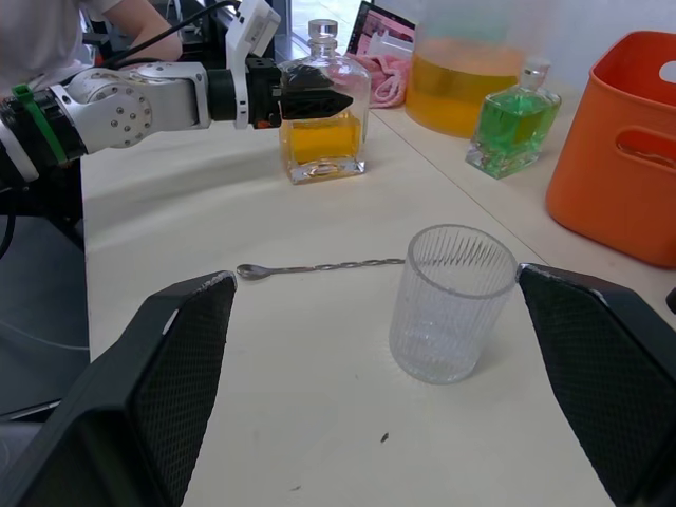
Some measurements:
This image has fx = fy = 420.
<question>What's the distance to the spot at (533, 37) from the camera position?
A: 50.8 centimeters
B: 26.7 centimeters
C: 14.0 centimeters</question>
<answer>A</answer>
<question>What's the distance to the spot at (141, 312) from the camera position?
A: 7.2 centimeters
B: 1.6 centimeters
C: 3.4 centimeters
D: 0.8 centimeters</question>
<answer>A</answer>
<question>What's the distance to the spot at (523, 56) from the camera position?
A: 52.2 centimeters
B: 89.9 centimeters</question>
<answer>A</answer>
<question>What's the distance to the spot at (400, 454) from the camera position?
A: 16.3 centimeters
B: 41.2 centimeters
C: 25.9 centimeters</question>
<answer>C</answer>
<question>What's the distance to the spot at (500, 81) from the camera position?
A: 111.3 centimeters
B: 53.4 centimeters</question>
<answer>B</answer>
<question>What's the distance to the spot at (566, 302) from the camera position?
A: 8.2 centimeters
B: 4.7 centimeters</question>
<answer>A</answer>
